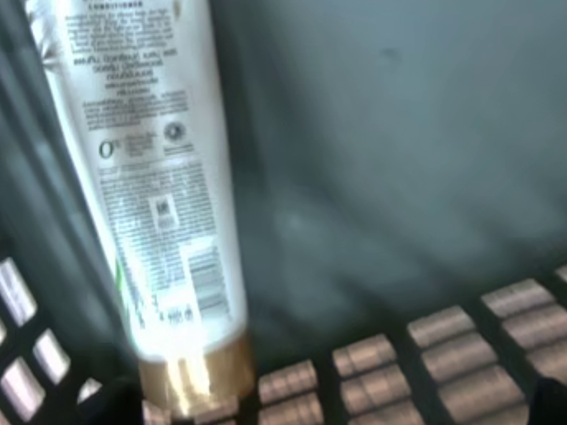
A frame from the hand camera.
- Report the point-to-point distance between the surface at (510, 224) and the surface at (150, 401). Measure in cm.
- approx. 17.6 centimetres
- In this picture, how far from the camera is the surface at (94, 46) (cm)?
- approx. 19.8 centimetres
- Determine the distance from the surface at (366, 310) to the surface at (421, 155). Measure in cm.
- approx. 7.7 centimetres
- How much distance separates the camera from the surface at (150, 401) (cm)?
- approx. 22.0 centimetres
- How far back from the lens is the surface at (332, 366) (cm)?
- approx. 23.2 centimetres
